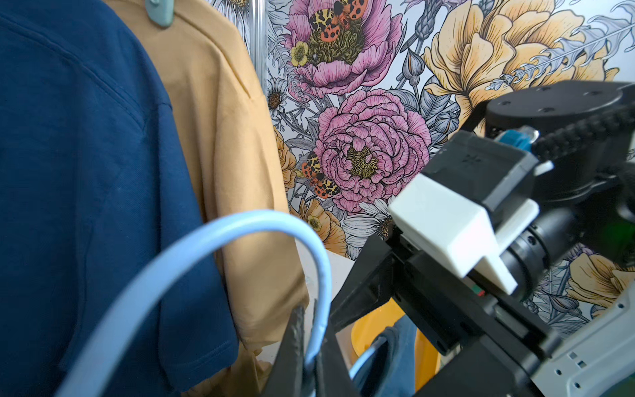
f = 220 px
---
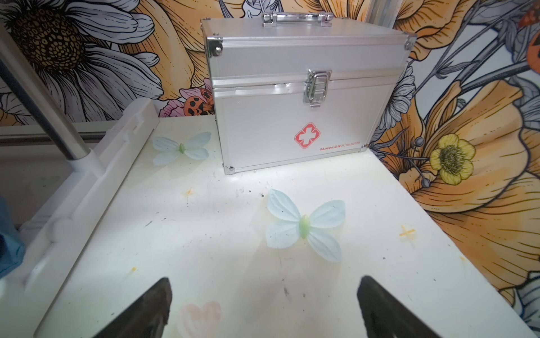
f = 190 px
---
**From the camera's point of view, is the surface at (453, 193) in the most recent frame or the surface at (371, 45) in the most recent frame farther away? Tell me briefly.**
Probably the surface at (453, 193) in the most recent frame.

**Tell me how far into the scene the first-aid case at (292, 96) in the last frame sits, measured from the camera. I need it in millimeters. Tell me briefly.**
Somewhere near 237 mm.

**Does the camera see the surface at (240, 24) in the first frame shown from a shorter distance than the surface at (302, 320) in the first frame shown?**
no

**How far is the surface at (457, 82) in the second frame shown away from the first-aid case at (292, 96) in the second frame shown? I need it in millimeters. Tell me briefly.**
Straight line: 229 mm.

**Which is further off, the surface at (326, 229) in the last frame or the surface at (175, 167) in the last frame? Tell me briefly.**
That's the surface at (175, 167) in the last frame.

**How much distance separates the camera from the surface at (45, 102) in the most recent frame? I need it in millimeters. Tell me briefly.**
178 mm or so.

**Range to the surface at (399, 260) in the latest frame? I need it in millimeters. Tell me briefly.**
It's roughly 207 mm from the lens.

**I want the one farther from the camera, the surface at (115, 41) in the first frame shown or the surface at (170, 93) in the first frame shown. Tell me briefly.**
The surface at (170, 93) in the first frame shown is further away.

